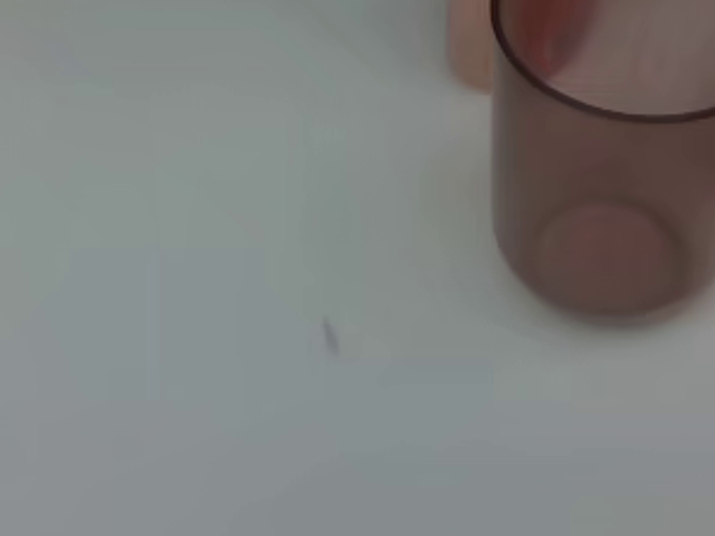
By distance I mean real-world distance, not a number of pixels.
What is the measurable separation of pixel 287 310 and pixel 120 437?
0.059 metres

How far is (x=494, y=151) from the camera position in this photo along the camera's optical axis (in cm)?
38.2

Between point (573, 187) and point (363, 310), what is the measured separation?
8.2 cm

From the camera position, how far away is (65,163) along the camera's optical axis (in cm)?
43.8

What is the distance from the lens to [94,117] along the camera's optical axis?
1.466ft

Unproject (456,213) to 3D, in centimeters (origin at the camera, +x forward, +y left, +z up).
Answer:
(42.8, -2.9, 1.6)

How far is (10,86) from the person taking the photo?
0.454m

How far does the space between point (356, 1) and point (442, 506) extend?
17.8 cm

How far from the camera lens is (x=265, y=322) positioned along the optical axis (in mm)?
408

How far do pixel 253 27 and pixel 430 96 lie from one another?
0.063 m

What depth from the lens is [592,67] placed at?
399 millimetres

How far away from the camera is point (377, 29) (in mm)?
466

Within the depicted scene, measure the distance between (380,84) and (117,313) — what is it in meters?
0.113

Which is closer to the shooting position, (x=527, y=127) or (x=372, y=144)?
(x=527, y=127)

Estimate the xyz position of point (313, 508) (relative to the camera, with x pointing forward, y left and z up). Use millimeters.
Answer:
(378, 12, -62)

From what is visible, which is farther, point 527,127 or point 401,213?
point 401,213

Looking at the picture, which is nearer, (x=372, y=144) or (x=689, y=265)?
(x=689, y=265)

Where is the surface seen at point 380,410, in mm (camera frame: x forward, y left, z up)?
(393, -6, -38)

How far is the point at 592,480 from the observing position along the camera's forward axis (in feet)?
1.254

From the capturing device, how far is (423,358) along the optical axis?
401 millimetres

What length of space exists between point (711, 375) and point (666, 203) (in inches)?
2.71
